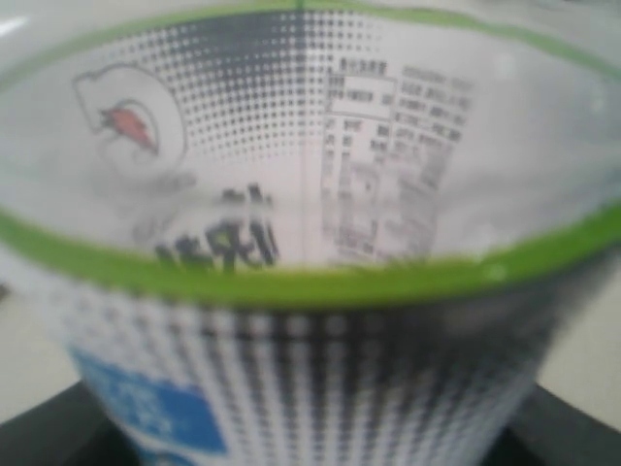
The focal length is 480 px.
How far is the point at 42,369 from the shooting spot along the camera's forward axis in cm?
18.4

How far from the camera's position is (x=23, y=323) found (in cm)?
20.1

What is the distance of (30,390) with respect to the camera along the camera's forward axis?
176mm

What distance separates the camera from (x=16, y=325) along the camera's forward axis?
0.200m
